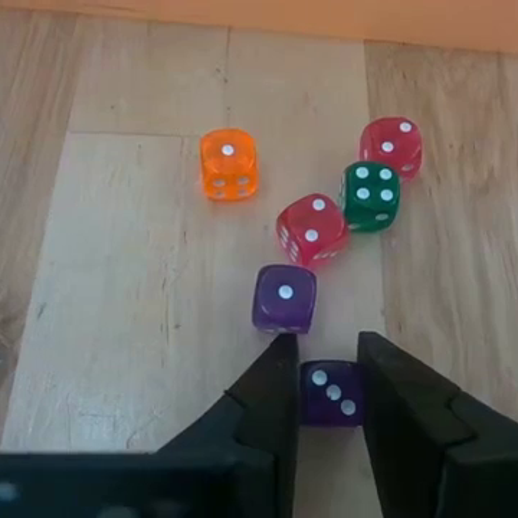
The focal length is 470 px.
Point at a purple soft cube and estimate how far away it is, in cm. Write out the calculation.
Location: (287, 282)
Opposite edges: (255, 295), (314, 302)
Span in the image = sqrt((314 - 255)^2 + (302 - 295)^2) = 59 px
Physical span ≈ 1.3 cm
Depth = focal length * physical span / span in the image = 470 * 1.3 / 59 = 10.4 cm
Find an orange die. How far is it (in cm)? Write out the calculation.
Location: (229, 146)
Opposite edges: (227, 128), (230, 200)
Span in the image = sqrt((230 - 227)^2 + (200 - 128)^2) = 72 px
Physical span ≈ 1.8 cm
Depth = focal length * physical span / span in the image = 470 * 1.8 / 72 = 11.8 cm
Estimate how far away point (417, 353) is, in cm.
11.4
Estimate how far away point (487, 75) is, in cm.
14.7
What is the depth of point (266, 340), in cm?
11.3
